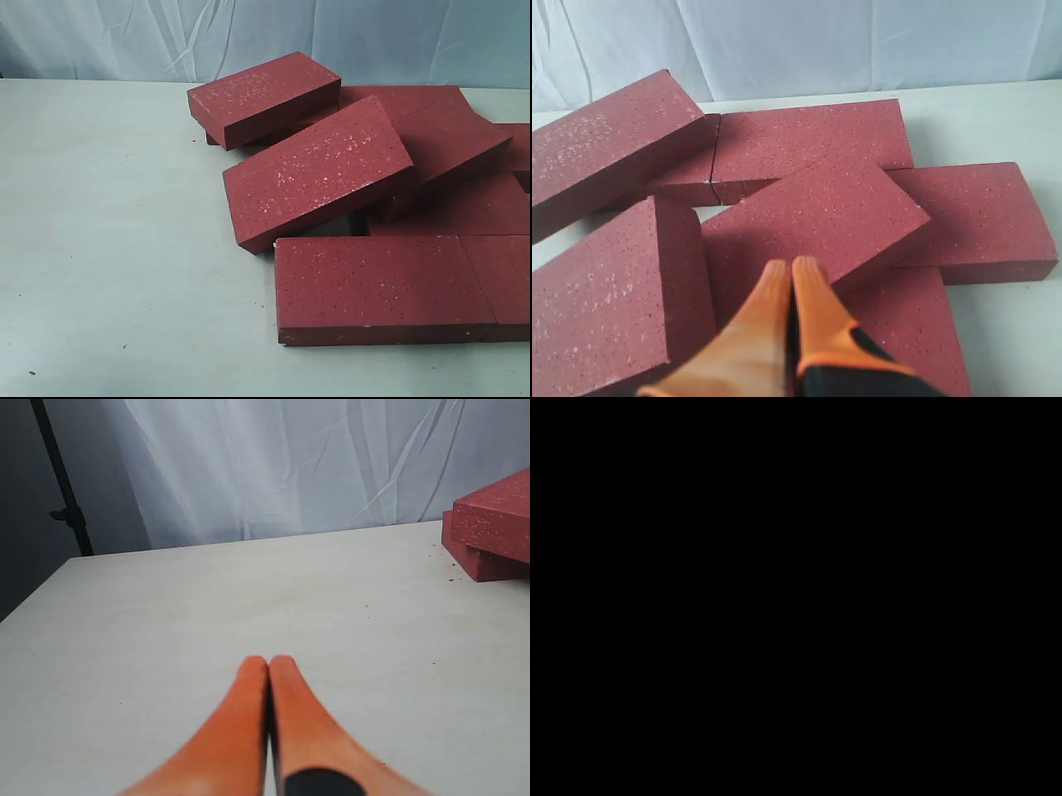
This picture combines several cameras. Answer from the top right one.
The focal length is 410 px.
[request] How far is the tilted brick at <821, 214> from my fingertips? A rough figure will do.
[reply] 26 centimeters.
